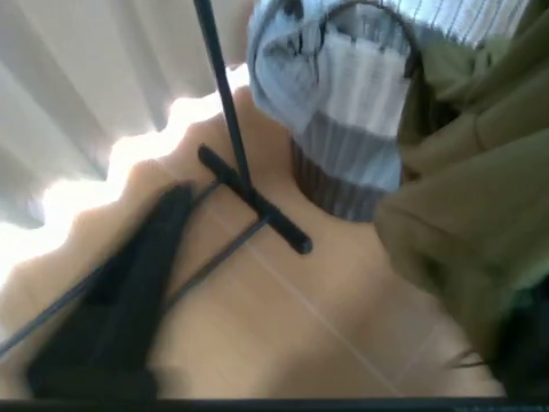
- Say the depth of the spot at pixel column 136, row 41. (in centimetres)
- The camera is 76.9 cm from the spot at pixel column 136, row 41.
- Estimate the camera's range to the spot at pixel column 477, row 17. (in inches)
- It's about 25.8 in away.
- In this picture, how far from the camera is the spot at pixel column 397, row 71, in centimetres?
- Estimated at 48.2 cm.
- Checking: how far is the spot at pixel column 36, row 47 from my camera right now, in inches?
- 25.9 in.
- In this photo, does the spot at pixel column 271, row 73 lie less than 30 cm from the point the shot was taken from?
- no
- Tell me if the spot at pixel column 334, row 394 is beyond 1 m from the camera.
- no
